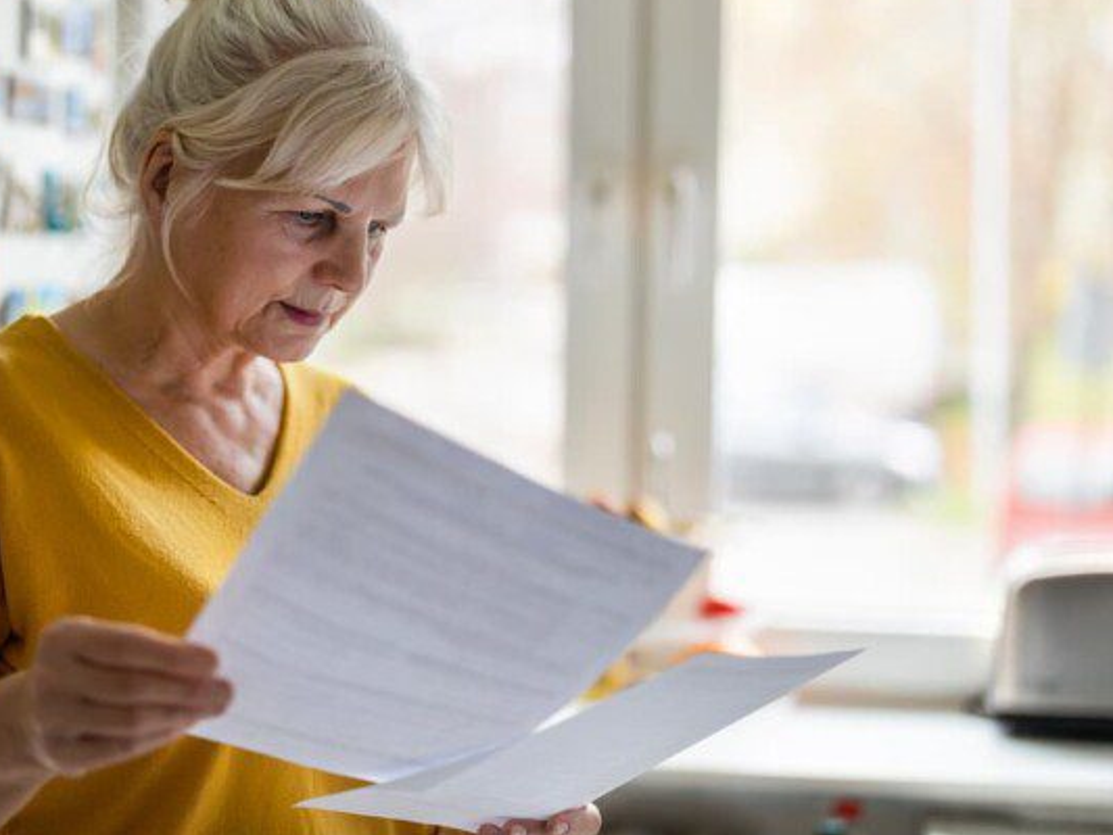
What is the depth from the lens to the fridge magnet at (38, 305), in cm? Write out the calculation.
Edge pixels: (0, 311), (70, 294)
Actual size across the line of sight ≈ 8.1 cm
Apparent size = √((70 − 0)² + (311 − 294)²) = 72 px
Focal length ≈ 1830 px
Depth = focal length × actual size / apparent size = 1830 × 8.1 / 72 = 205.9 cm
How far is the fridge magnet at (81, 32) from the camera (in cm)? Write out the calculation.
Edge pixels: (80, 6), (77, 57)
Actual size across the line of sight ≈ 5.8 cm
Apparent size = √((80 − 77)² + (57 − 6)²) = 51 px
Depth = focal length × actual size / apparent size = 1830 × 5.8 / 51 = 208.1 cm
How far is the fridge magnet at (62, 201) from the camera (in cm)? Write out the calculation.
Edge pixels: (60, 172), (60, 232)
Actual size across the line of sight ≈ 6.8 cm
Apparent size = 232 − 172 = 60 px
Depth = focal length × actual size / apparent size = 1830 × 6.8 / 60 = 207.4 cm
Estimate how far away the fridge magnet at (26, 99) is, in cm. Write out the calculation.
Edge pixels: (29, 77), (29, 123)
Actual size across the line of sight ≈ 5.0 cm
Apparent size = 123 − 77 = 46 px
Depth = focal length × actual size / apparent size = 1830 × 5.0 / 46 = 198.9 cm
